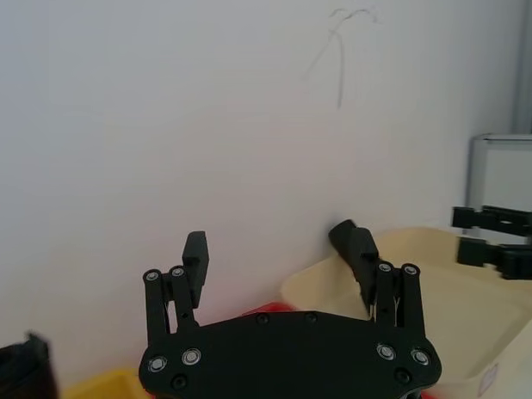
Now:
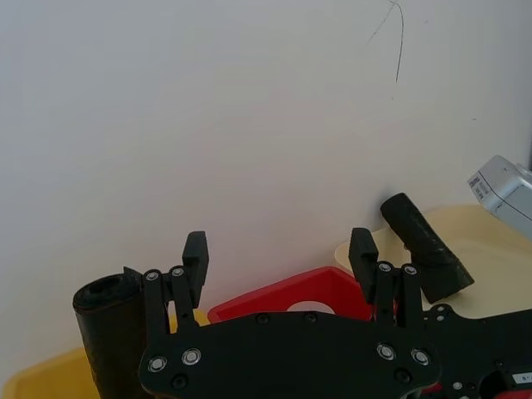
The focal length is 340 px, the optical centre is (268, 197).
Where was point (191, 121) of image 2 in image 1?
[112, 154]
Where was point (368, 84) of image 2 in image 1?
[309, 112]
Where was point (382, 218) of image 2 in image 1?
[330, 246]
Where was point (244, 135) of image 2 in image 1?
[175, 167]
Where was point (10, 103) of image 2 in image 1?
out of view
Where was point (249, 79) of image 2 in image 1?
[179, 107]
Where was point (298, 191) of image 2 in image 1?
[239, 224]
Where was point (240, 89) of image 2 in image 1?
[169, 119]
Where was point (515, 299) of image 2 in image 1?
[459, 324]
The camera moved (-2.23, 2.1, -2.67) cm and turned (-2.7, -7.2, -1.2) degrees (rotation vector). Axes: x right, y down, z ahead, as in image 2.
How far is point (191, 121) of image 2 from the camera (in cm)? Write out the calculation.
In image 1: (112, 154)
Lens distortion: small
Without the rotation = (112, 154) rotated by (2.7, 7.2, 1.2) degrees = (161, 137)
Disparity in x = 161 - 191 = -30 px
Pixels from centre = 161 - 268 = -107 px
Depth = (focal length * move right - pixels from centre * move ahead) / disparity = (340 * (-2.23) - (-107) * (-2.67)) / (-30) = (-758.2 - 285.69) / (-30) = -1043.89 / (-30) = 34.8 cm
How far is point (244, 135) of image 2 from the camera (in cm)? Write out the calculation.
In image 1: (175, 167)
Lens distortion: small
Without the rotation = (175, 167) rotated by (2.7, 7.2, 1.2) degrees = (220, 150)
Disparity in x = 220 - 244 = -24 px
Pixels from centre = 220 - 268 = -48 px
Depth = (focal length * move right - pixels from centre * move ahead) / disparity = (340 * (-2.23) - (-48) * (-2.67)) / (-24) = (-758.2 - 128.16) / (-24) = -886.36 / (-24) = 36.9 cm
